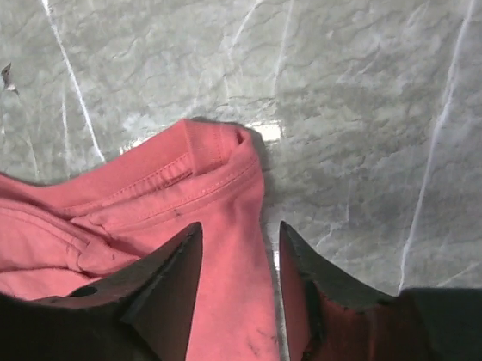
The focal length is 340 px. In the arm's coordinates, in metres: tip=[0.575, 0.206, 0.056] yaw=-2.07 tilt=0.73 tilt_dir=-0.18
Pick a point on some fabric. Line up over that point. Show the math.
Fabric: at (42, 241)
Spot straight below the gripper: (253, 218)
Error right in the image ≈ -0.133 m
Error up in the image ≈ -0.024 m
Image right, in the arm's axes = (cos(yaw), sin(yaw)) = (cos(-2.07), sin(-2.07)) = (-0.479, -0.878)
Image up, in the arm's axes = (-sin(yaw), cos(yaw)) = (0.878, -0.479)
Move = error right × image right + error up × image up = -0.133 × (-0.479, -0.878) + (-0.024) × (0.878, -0.479) = (0.043, 0.128) m
Goal = tip + move = (0.575, 0.206) + (0.043, 0.128) = (0.618, 0.334) m
Length of the move = √(0.043² + 0.128²) = 0.135 m
Already lined up (within 0.02 m)? 0.135 ≥ 0.02, so no
